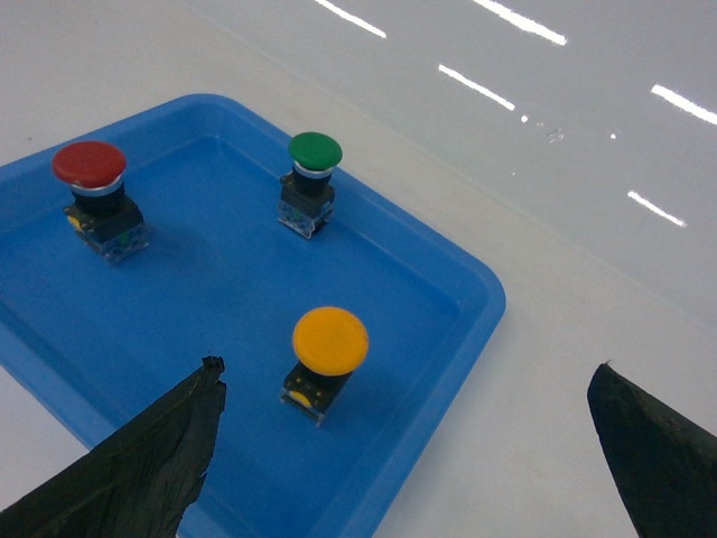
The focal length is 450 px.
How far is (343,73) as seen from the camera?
1.657ft

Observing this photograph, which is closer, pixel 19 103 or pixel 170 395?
pixel 170 395

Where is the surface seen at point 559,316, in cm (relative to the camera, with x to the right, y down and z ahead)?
(16.4, 3.0, 37.7)

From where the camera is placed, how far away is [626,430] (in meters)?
0.088

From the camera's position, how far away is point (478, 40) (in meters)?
0.434

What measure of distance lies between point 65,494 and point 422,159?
1.494 ft

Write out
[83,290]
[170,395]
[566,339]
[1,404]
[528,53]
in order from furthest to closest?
[528,53] > [566,339] > [83,290] > [1,404] > [170,395]

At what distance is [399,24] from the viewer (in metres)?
0.461

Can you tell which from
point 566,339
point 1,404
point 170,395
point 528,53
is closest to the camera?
point 170,395

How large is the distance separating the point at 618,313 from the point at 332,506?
30.8cm

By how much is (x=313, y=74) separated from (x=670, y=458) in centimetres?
53.3

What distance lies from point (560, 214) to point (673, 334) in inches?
5.89

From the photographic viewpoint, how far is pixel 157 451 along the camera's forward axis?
7.7 centimetres

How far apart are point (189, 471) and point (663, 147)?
461 millimetres

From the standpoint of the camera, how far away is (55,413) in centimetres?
21.5

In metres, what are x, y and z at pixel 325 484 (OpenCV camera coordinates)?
(-0.022, 0.114, 0.249)

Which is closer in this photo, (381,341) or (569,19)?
(381,341)

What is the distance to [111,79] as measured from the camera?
43.4cm

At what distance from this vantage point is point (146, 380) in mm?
261

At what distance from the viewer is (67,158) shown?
0.839 feet

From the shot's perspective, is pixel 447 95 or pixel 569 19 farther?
pixel 447 95

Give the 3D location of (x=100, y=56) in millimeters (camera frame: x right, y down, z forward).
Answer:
(-272, -231, 453)

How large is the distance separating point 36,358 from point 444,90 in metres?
0.419
